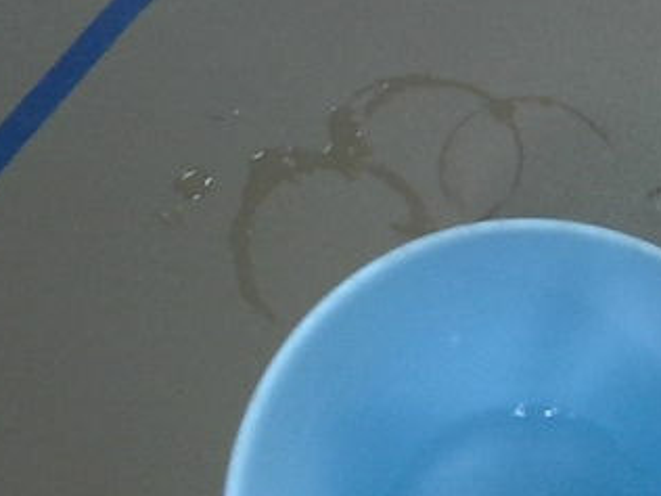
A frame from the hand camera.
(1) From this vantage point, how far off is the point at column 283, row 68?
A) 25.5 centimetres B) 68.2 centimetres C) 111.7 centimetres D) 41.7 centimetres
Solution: A)
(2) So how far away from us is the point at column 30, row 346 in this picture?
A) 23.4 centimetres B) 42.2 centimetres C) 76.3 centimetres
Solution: A)
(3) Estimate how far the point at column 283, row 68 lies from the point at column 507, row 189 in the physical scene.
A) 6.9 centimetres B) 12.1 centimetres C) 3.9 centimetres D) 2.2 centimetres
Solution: A)
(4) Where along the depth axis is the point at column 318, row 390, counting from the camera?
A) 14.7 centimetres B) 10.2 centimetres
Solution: A)
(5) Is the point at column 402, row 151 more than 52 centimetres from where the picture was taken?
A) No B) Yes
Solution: A)
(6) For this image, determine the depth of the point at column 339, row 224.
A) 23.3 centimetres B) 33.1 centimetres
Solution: A)
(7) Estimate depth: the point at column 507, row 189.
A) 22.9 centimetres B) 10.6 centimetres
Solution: A)
